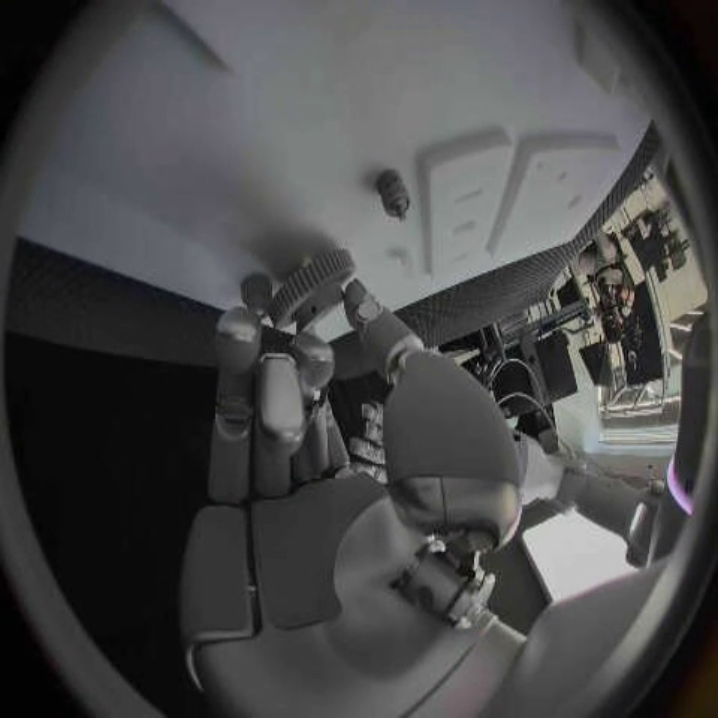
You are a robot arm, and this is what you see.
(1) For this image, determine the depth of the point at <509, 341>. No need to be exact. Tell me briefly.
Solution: About 96 cm from the camera.
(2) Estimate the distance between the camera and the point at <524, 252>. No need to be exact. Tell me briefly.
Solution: About 17 cm.
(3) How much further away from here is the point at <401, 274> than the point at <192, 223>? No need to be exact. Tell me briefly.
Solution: Roughly 10 cm farther from the camera.
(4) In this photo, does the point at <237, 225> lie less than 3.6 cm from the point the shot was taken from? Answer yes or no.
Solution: no
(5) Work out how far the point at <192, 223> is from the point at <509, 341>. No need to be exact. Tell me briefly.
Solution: I get 132 cm.
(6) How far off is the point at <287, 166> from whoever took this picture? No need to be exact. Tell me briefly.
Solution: The depth is 7 cm.
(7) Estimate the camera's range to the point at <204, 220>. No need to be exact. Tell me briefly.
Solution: Around 7 cm.
